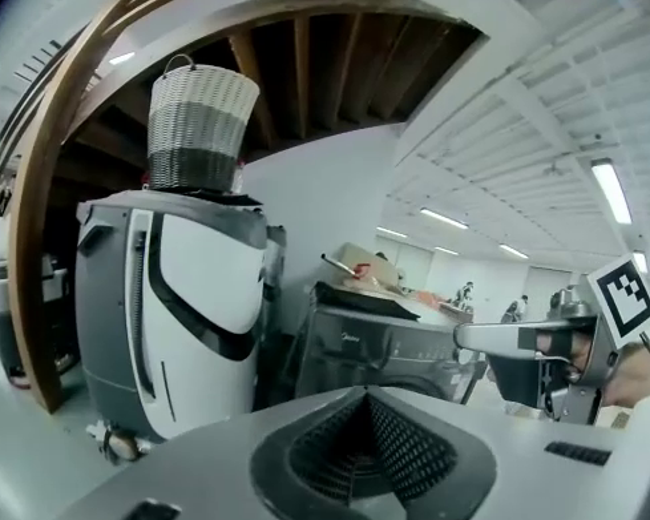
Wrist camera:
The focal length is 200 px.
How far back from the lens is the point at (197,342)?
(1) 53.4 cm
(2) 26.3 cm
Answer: 1
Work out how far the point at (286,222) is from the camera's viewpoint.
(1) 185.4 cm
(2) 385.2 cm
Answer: 1
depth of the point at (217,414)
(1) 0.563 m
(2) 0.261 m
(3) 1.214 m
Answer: 1
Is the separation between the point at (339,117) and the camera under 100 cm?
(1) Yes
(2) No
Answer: 2
